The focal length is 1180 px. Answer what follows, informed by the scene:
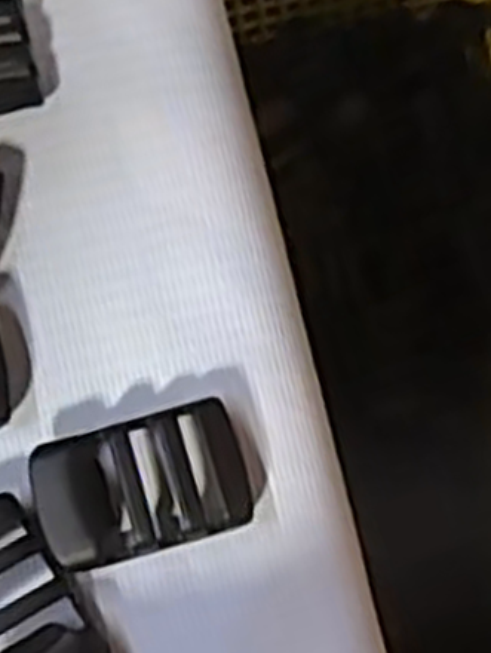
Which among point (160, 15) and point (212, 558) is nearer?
point (212, 558)

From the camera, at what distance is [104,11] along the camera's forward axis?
9.79 inches

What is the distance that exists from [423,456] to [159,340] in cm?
20.0

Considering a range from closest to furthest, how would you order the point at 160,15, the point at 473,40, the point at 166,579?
the point at 166,579 → the point at 160,15 → the point at 473,40

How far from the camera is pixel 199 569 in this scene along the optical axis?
0.711ft

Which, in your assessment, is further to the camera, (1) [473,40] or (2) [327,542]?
(1) [473,40]

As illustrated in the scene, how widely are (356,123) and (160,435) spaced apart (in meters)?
0.224

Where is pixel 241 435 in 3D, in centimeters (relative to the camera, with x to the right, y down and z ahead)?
(-0.1, 2.1, 22.4)

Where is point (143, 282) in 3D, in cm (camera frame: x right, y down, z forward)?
(-2.0, -0.8, 23.3)

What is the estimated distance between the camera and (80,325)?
9.00 inches

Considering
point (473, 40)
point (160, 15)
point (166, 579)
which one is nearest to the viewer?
point (166, 579)

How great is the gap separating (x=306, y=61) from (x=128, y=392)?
23.9cm

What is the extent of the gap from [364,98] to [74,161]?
0.668 ft

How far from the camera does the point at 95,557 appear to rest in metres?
0.209

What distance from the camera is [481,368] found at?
418mm

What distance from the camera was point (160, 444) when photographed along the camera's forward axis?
0.220 meters

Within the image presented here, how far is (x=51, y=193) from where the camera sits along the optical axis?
236mm

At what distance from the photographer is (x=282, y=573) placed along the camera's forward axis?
0.218 m

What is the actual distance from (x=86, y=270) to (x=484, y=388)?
21.9cm

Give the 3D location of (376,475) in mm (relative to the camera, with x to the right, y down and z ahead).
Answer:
(44, 51, 406)

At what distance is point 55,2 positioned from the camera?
24.8cm
